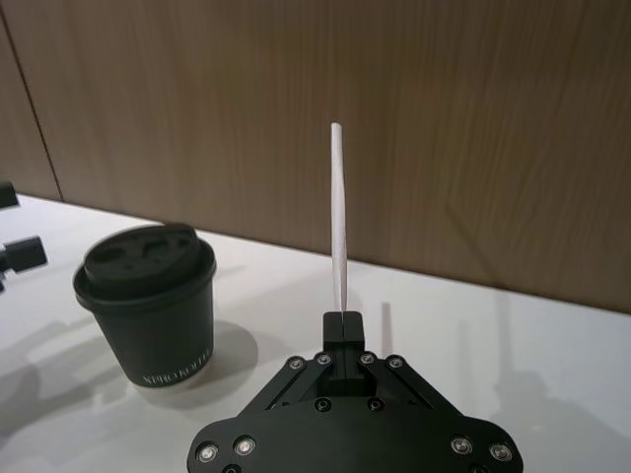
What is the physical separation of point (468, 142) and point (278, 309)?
0.223m

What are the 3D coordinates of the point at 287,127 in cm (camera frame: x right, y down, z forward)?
(-3.1, -11.2, 39.8)

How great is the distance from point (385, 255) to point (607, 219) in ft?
0.687

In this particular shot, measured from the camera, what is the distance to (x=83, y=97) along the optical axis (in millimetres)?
469

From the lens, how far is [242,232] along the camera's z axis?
495 millimetres

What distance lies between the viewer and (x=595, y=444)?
22.4 centimetres

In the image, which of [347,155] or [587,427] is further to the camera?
[347,155]

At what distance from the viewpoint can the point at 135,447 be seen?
22.2 centimetres

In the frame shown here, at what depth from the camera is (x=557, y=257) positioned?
0.370m

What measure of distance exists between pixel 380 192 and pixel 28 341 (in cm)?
32.9

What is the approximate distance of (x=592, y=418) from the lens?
0.239 m

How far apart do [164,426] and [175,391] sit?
0.024m

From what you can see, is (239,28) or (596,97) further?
(239,28)

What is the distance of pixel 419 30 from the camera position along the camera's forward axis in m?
0.313

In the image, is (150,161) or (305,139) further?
(150,161)

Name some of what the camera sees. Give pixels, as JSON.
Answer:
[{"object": "straw", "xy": [337, 218]}]

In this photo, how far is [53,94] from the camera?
48.3cm

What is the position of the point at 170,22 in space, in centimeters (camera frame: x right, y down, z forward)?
(-14.7, -21.4, 38.3)
